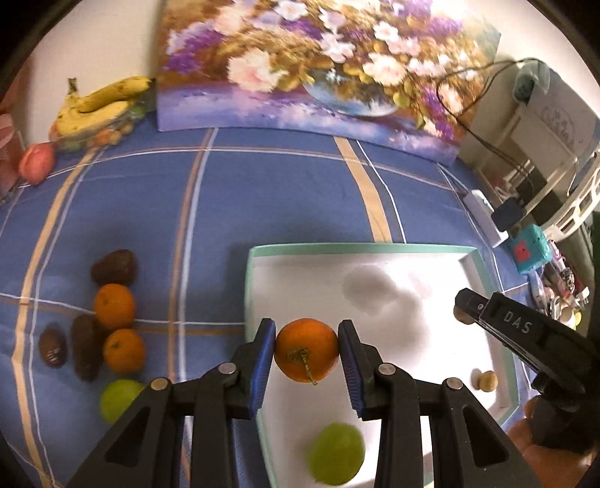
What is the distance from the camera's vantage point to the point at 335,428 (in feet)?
0.424

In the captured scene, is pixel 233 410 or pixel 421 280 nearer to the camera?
pixel 233 410

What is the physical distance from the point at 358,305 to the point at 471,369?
0.169 m

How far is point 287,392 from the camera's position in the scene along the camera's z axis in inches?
6.16

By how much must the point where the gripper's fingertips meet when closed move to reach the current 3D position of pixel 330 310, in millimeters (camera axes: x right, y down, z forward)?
(24, 6, 67)

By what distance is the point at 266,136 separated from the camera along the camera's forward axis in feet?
1.003

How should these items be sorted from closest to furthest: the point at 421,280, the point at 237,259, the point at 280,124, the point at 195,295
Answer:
1. the point at 195,295
2. the point at 237,259
3. the point at 421,280
4. the point at 280,124

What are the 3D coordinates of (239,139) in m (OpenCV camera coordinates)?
(-0.093, -0.181, 0.290)

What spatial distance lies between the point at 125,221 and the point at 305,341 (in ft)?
0.742

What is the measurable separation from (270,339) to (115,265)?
0.154m

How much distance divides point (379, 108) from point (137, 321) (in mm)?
444

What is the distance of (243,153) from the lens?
0.273 meters

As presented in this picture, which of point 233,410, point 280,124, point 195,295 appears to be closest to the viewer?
point 233,410

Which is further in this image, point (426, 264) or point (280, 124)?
point (280, 124)

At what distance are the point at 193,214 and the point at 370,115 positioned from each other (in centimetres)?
32.3

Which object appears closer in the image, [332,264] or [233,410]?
[233,410]

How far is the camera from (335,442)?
0.118 metres

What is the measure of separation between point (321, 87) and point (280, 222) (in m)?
0.240

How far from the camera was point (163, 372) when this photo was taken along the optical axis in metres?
0.141

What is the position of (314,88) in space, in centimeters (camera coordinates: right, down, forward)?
(1.6, -26.9, 27.7)

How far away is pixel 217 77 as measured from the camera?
236 millimetres

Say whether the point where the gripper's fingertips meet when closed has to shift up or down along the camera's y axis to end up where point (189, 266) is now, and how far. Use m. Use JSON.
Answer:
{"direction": "up", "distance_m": 0.032}

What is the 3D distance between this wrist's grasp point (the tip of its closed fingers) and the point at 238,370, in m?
0.061

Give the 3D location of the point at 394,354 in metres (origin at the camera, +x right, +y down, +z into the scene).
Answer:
(0.084, 0.084, 0.189)

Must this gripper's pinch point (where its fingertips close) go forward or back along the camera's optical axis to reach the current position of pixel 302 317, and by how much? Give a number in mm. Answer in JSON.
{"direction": "forward", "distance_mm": 59}

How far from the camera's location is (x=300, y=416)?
149 millimetres

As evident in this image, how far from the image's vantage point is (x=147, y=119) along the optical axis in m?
0.289
